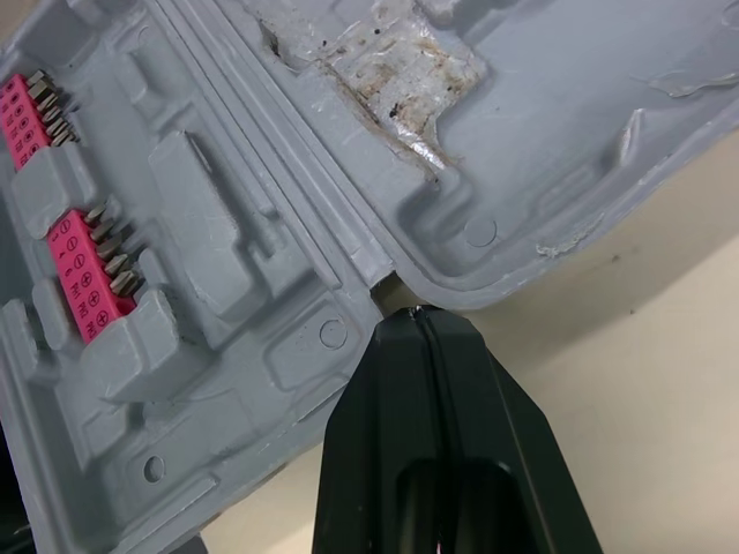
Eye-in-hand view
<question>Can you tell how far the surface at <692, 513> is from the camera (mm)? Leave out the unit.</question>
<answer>91</answer>
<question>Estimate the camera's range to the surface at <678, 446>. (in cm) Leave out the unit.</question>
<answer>9.4</answer>
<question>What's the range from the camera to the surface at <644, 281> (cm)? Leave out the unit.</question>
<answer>10.2</answer>
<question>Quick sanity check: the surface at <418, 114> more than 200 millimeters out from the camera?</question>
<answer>no</answer>
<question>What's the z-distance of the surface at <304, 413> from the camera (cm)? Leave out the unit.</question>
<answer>10.6</answer>
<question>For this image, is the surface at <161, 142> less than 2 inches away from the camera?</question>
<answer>no</answer>
